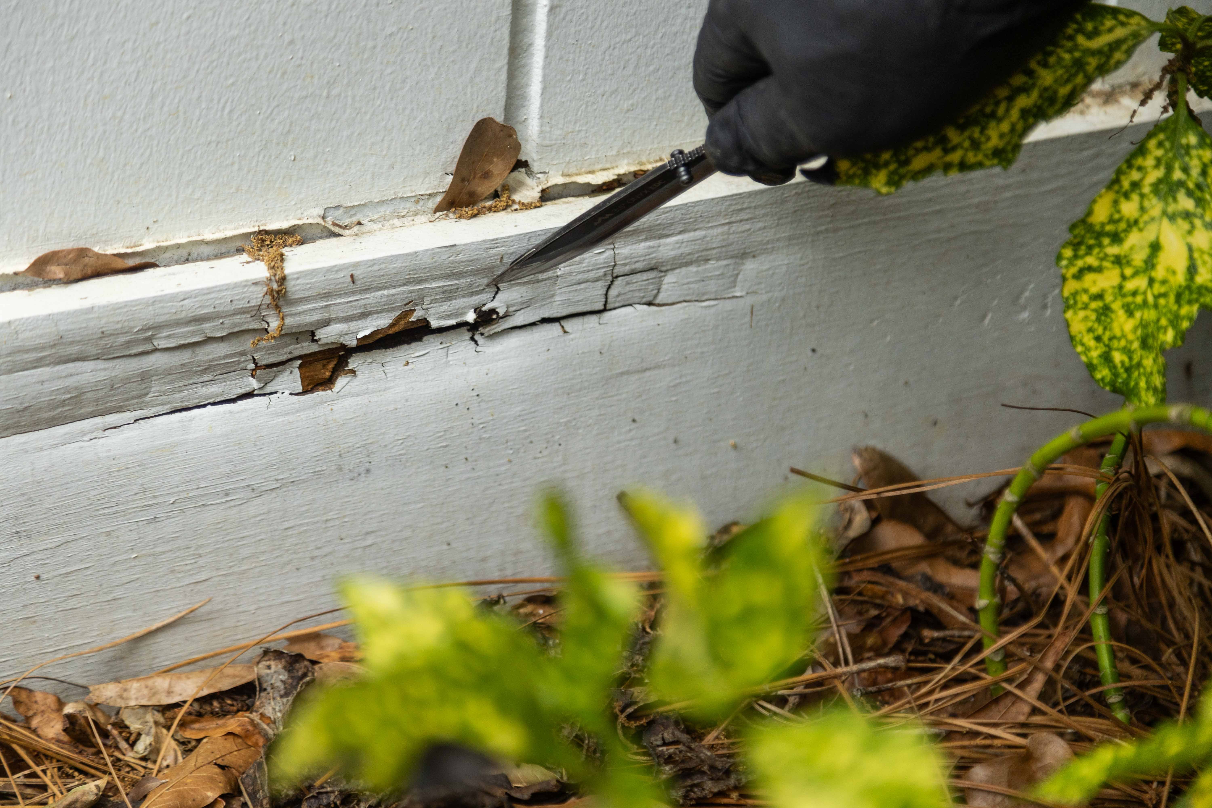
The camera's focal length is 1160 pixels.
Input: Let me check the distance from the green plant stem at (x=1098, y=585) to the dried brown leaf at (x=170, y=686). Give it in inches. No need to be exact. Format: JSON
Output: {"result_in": 13}
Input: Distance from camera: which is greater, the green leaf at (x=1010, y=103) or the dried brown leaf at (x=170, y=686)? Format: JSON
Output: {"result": "dried brown leaf"}
